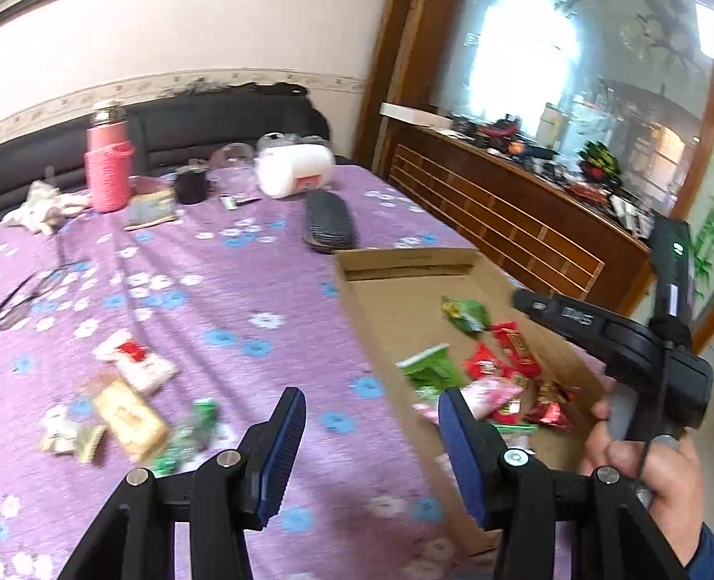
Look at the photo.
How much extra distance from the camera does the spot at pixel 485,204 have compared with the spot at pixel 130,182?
21.7 inches

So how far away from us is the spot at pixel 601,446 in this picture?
5.5 inches

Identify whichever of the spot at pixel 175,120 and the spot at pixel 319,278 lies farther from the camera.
The spot at pixel 175,120

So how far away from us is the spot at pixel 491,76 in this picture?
41.8 inches

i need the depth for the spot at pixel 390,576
5.3 inches

